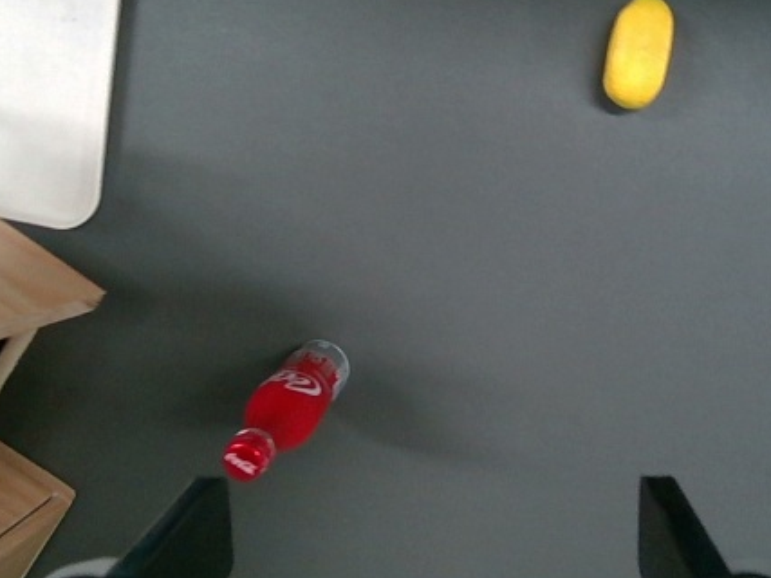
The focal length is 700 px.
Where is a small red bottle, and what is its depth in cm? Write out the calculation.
Pixel: (287, 405)
Opposite edges: (259, 386), (309, 436)
Size in pixels = √((309 − 259)² + (436 − 386)²) = 71 px
Real size ≈ 5.2 cm
Distance = focal length × real size ÷ size in pixels = 700 × 5.2 ÷ 71 = 51.3 cm
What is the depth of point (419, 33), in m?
0.576
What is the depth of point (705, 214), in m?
0.594
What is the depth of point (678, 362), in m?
0.615
